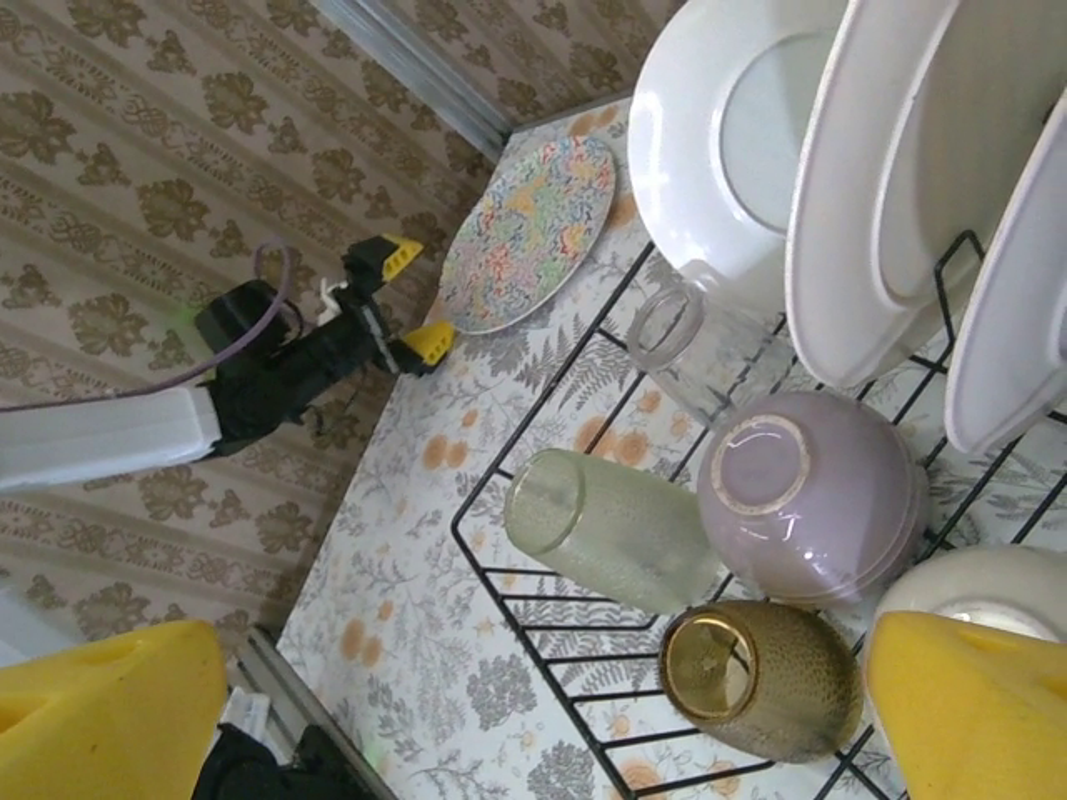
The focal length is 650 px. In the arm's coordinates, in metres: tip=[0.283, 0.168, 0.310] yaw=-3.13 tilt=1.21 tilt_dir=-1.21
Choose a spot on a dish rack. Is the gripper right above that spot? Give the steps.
Dish rack: pixel (530, 609)
Spot straight below the gripper: (1018, 791)
Gap right in the picture: about -0.274 m
Gap up in the picture: about 0.141 m
Picture right, in the arm's axes = (cos(yaw), sin(yaw)) = (cos(-3.13), sin(-3.13)) = (-1.000, -0.012)
Picture up, in the arm's axes = (-sin(yaw), cos(yaw)) = (0.012, -1.000)
Move = gap right * picture right + gap up * picture up = -0.274 * (-1.000, -0.012) + 0.141 * (0.012, -1.000) = (0.276, -0.138) m
Goal = tip + move = (0.283, 0.168) + (0.276, -0.138) = (0.559, 0.030) m
Length of the move = sqrt(0.276^2 + (-0.138)^2) = 0.309 m
Lined up (within 0.02 m)? 0.309 >= 0.02, so no
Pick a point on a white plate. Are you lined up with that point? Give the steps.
White plate: pixel (724, 95)
Spot straight below the gripper: (1018, 791)
Gap right in the picture: about 0.017 m (as if seen from straight overhead; perspective puts the point's pixel left of the landing spot)
Gap up in the picture: about 0.314 m
Picture right, in the arm's axes = (cos(yaw), sin(yaw)) = (cos(-3.13), sin(-3.13)) = (-1.000, -0.012)
Picture up, in the arm's axes = (-sin(yaw), cos(yaw)) = (0.012, -1.000)
Move = gap right * picture right + gap up * picture up = 0.017 * (-1.000, -0.012) + 0.314 * (0.012, -1.000) = (-0.013, -0.314) m
Goal = tip + move = (0.283, 0.168) + (-0.013, -0.314) = (0.270, -0.146) m
Length of the move = sqrt((-0.013)^2 + (-0.314)^2) = 0.314 m
Lined up (within 0.02 m)? 0.314 >= 0.02, so no
